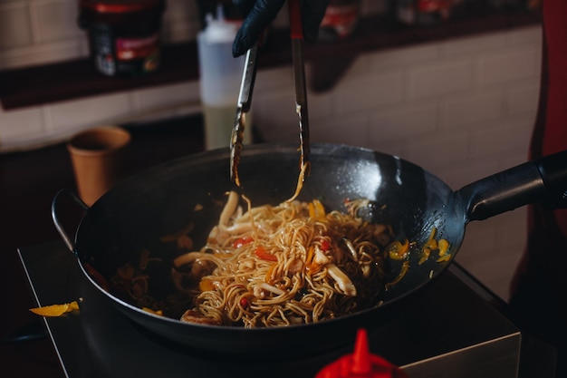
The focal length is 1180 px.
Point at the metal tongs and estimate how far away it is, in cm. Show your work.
Position in the image: (241, 112)
Endpoints: (232, 179), (254, 45)
Span in pixels = sqrt((254 - 232)^2 + (179 - 45)^2) = 136 px
Actual span: about 13.1 cm
Distance from the camera = focal length * actual span / span in pixels = 1180 * 13.1 / 136 = 113.7 cm
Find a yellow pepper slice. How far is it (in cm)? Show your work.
Position in the image: (55, 309)
Endpoints: (31, 311), (78, 306)
Span in pixels = sqrt((78 - 31)^2 + (311 - 306)^2) = 47 px
Actual span: about 4.5 cm
Distance from the camera = focal length * actual span / span in pixels = 1180 * 4.5 / 47 = 113.0 cm
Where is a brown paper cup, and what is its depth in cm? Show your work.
Position in the image: (98, 160)
Endpoints: (85, 203), (108, 126)
Span in pixels = sqrt((108 - 85)^2 + (203 - 126)^2) = 80 px
Actual span: about 9.7 cm
Distance from the camera = focal length * actual span / span in pixels = 1180 * 9.7 / 80 = 143.1 cm
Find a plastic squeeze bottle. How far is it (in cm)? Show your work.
Position in the image: (220, 80)
Endpoints: (218, 7), (222, 147)
Span in pixels = sqrt((222 - 218)^2 + (147 - 7)^2) = 140 px
Actual span: about 18.0 cm
Distance from the camera = focal length * actual span / span in pixels = 1180 * 18.0 / 140 = 151.7 cm
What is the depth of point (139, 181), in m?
1.200
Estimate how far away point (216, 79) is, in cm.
152.3
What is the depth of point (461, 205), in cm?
107.9
